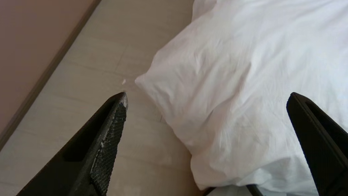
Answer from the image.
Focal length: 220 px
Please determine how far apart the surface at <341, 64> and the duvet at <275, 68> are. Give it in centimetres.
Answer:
15.7 centimetres
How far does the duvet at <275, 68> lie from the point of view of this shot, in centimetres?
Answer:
48.1 centimetres
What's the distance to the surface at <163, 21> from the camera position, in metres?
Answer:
1.418 metres
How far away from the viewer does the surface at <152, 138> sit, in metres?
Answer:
0.987 metres
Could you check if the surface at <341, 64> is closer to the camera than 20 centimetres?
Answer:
No
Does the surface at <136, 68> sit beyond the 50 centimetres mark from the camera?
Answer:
Yes
